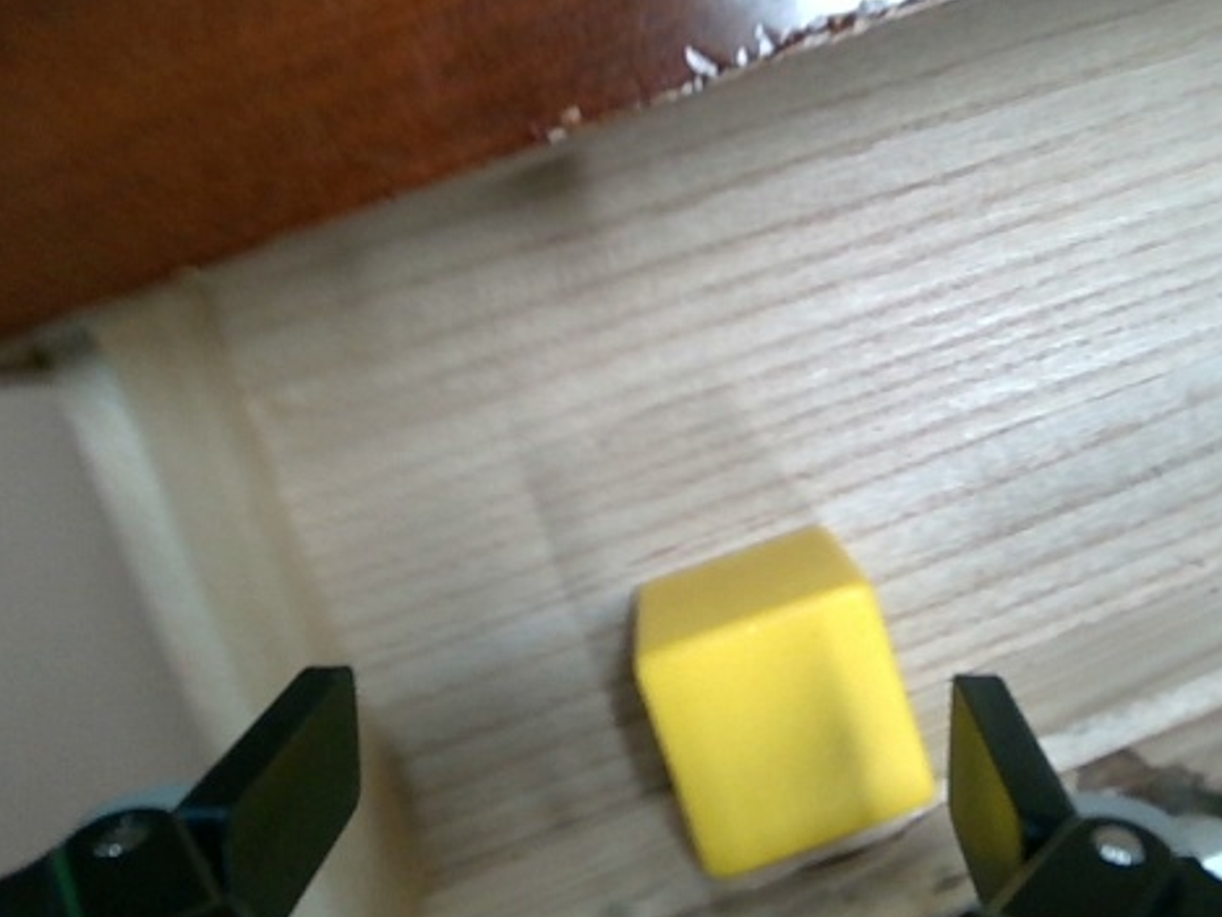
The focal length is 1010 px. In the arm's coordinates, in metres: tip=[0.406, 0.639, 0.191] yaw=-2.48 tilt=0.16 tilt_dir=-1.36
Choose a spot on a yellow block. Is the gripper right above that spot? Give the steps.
Yellow block: at (766, 667)
Spot straight below the gripper: (660, 620)
Error right in the image ≈ 0.021 m
Error up in the image ≈ -0.007 m
Image right, in the arm's axes = (cos(yaw), sin(yaw)) = (cos(-2.48), sin(-2.48)) = (-0.789, -0.614)
Image up, in the arm's axes = (-sin(yaw), cos(yaw)) = (0.614, -0.789)
Move = error right · image right + error up · image up = 0.021 · (-0.789, -0.614) + (-0.007) · (0.614, -0.789) = (-0.021, -0.007) m
New position = tip + move = (0.406, 0.639) + (-0.021, -0.007) = (0.385, 0.632) m
Length of the move = √((-0.021)² + (-0.007)²) = 0.022 m
Lined up (within 0.02 m)? 0.022 ≥ 0.02, so no
